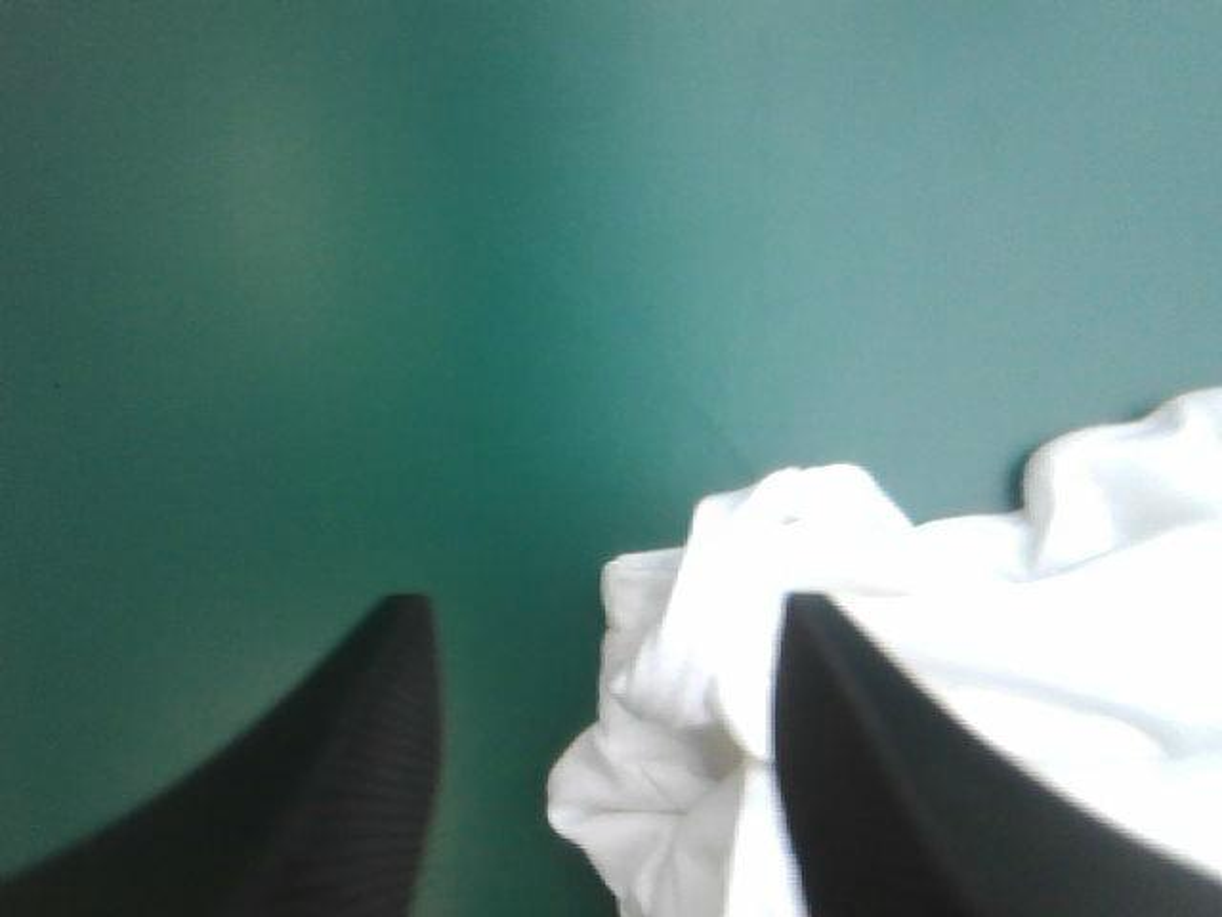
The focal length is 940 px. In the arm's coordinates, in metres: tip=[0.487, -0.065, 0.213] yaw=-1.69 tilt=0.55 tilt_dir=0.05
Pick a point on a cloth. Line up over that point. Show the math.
Cloth: pixel (1058, 621)
Where the gripper would land: (655, 626)
Error right in the image: about 0.088 m
Error up in the image: about -0.001 m
Image right, in the arm's axes = (cos(yaw), sin(yaw)) = (cos(-1.69), sin(-1.69)) = (-0.119, -0.993)
Image up, in the arm's axes = (-sin(yaw), cos(yaw)) = (0.993, -0.119)
Move = error right * image right + error up * image up = 0.088 * (-0.119, -0.993) + (-0.001) * (0.993, -0.119) = (-0.011, -0.087) m
New position = tip + move = (0.487, -0.065) + (-0.011, -0.087) = (0.476, -0.152) m
Distance to move = sqrt((-0.011)^2 + (-0.087)^2) = 0.088 m
Lined up before moving (within 0.02 m)? 0.088 >= 0.02, so no
